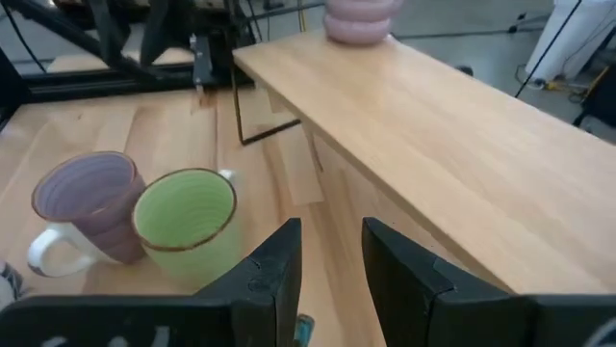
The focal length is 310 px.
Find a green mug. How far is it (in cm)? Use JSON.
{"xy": [185, 220], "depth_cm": 31.1}
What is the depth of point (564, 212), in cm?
21.8
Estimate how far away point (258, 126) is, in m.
0.511
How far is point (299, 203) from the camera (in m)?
0.402
